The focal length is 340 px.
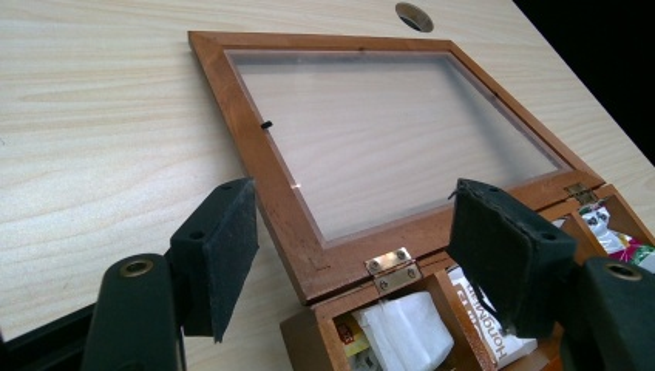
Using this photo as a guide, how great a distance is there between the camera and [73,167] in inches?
6.63

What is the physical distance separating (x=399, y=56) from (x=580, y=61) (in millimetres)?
523

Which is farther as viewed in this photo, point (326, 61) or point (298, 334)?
point (326, 61)

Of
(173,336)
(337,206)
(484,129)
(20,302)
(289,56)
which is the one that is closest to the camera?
(173,336)

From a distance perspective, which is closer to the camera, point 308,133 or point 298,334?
point 298,334

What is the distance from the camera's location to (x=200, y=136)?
20.3cm

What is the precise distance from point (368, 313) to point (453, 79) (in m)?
0.283

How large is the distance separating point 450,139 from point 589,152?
20.3 cm

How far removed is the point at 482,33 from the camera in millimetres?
421

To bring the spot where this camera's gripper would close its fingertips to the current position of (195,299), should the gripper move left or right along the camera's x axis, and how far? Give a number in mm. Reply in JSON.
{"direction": "left", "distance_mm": 37}

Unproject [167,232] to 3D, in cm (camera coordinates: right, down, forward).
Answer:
(-8.1, 2.4, 17.0)

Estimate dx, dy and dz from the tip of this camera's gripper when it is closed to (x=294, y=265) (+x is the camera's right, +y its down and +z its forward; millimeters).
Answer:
(-23, 25, 25)

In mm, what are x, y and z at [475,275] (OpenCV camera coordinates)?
(40, 24, 90)

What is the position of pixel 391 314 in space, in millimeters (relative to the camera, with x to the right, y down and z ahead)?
(28, 56, 145)

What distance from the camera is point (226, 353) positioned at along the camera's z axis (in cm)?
15.4

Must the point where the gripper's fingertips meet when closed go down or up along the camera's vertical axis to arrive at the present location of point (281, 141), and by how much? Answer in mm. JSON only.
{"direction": "up", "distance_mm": 37}

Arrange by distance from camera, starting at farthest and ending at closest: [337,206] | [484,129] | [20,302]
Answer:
[484,129] > [337,206] > [20,302]

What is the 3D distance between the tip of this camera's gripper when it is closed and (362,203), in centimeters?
11.1

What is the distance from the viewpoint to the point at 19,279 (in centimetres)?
14.0

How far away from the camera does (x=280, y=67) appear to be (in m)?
0.257

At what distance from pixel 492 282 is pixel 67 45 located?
25.5 centimetres

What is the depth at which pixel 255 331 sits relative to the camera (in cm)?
16.3

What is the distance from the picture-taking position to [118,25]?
0.222 metres

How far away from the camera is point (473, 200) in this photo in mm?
90

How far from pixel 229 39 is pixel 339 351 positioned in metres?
0.208

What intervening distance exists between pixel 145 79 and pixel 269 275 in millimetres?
145

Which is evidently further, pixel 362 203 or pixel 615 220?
pixel 615 220
